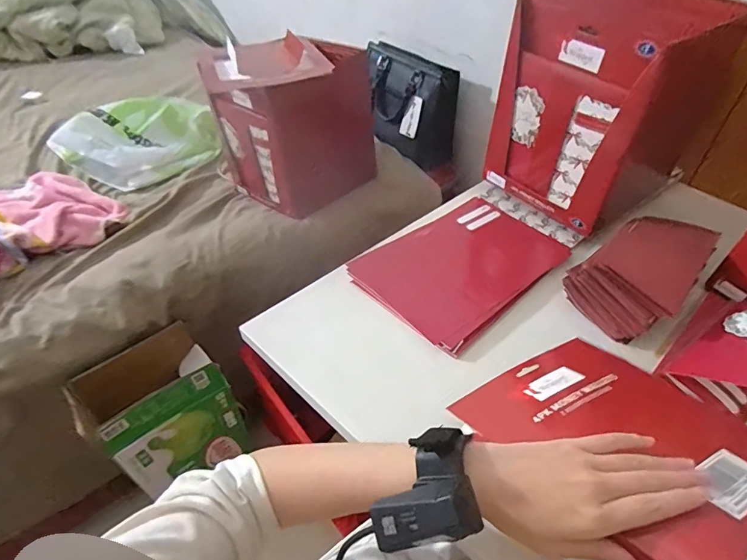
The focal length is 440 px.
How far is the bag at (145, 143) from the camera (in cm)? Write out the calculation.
Opposite edges: (63, 162), (213, 114)
True size: about 34.4 cm
Size in pixels = sqrt((213 - 63)^2 + (162 - 114)^2) = 157 px
Depth = focal length * true size / size in pixels = 440 * 34.4 / 157 = 96.4 cm
